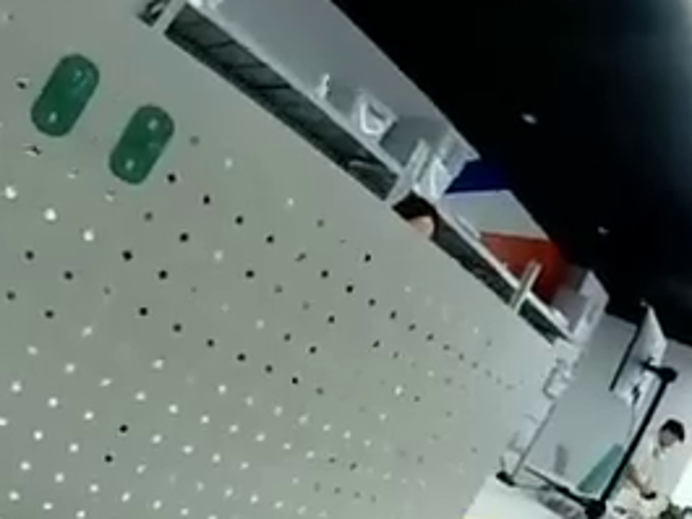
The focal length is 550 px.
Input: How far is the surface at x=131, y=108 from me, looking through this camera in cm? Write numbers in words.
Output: twenty-eight centimetres
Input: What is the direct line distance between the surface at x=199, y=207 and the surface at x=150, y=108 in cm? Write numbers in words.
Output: seven centimetres
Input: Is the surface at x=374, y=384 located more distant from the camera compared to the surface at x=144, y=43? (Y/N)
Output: Y
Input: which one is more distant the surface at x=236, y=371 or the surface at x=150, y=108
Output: the surface at x=236, y=371
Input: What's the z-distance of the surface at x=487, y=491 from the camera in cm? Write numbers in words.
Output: one hundred fifty-eight centimetres
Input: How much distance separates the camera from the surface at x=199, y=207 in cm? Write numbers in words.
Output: thirty-two centimetres
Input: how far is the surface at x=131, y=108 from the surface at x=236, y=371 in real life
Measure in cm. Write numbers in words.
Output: eighteen centimetres
